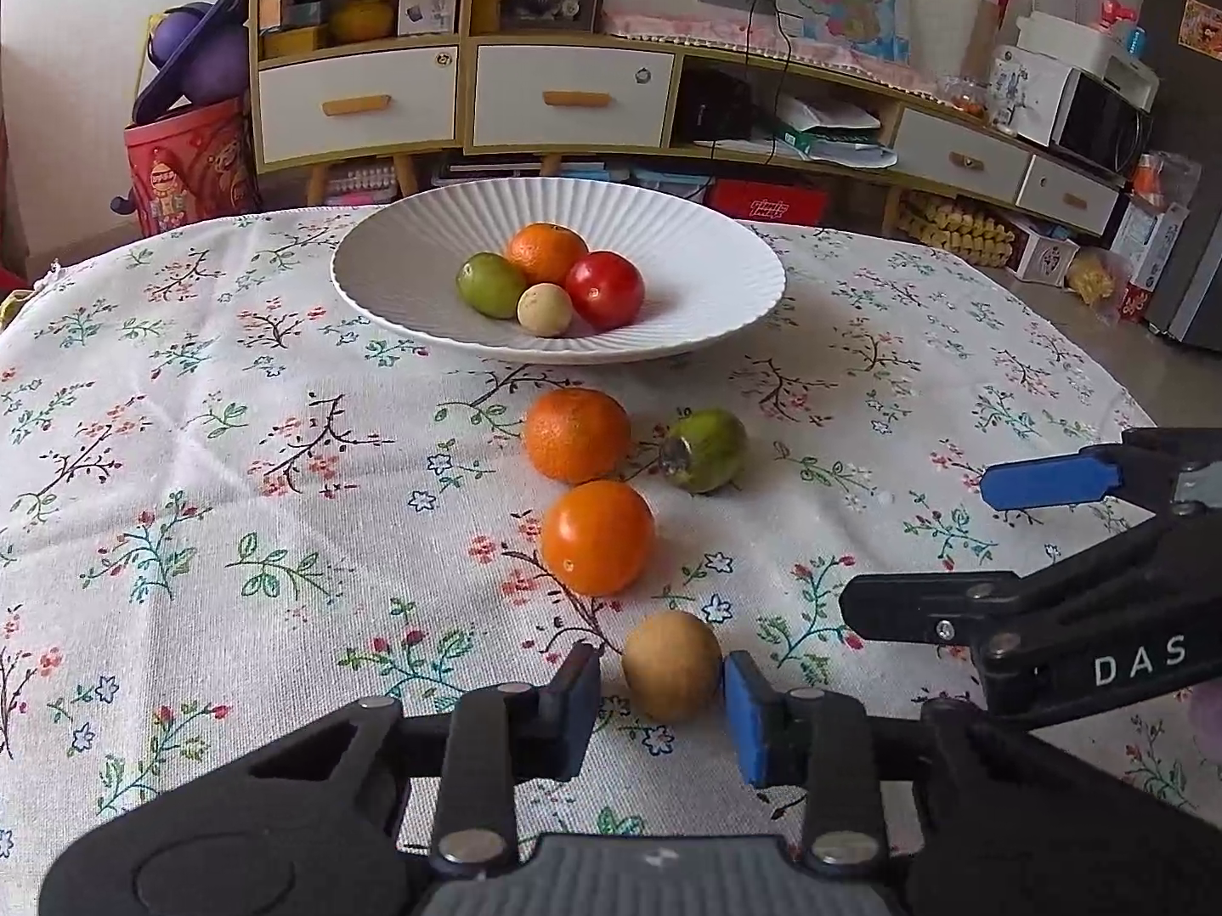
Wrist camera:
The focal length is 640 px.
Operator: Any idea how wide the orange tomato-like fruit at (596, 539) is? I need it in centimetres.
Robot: 3.5
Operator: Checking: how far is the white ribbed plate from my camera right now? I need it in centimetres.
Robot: 30.4
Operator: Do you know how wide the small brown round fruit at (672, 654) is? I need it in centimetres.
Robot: 2.4
